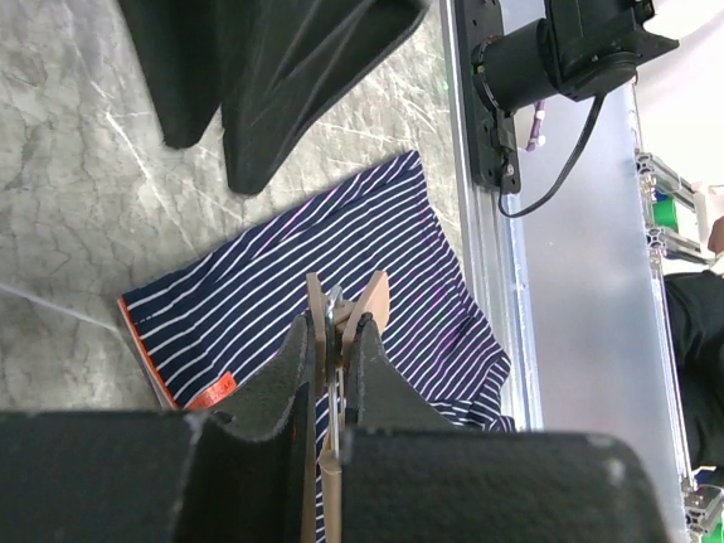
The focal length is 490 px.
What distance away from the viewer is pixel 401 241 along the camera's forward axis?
1.100 ft

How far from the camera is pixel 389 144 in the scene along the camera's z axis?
1.136 ft

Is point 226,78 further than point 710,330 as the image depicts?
No

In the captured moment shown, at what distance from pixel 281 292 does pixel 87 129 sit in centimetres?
11.6

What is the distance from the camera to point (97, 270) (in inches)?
7.93

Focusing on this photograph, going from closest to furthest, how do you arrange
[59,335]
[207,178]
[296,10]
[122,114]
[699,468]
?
[296,10]
[59,335]
[122,114]
[207,178]
[699,468]

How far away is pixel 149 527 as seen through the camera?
3.0 cm

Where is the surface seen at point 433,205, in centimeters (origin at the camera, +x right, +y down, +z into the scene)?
(5.4, -4.9, 37.2)

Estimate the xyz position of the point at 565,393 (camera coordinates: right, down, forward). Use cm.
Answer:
(20.2, 12.1, 48.5)

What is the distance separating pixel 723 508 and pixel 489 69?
78.7 cm

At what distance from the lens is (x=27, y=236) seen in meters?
0.185

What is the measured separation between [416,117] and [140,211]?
227 mm

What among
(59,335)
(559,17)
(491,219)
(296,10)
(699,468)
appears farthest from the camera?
(699,468)

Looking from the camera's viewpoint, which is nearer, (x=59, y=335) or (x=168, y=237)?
(x=59, y=335)

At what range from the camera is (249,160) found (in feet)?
0.465

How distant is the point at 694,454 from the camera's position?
33.56 inches

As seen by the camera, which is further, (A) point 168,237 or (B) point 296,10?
(A) point 168,237

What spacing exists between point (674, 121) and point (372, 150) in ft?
3.538

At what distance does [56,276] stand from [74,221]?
24 millimetres

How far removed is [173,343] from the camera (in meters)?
0.215

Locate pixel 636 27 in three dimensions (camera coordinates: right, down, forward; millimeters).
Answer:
(181, -161, 321)

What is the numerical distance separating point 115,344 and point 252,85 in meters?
0.134

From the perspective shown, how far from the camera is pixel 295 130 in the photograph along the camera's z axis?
15.2cm
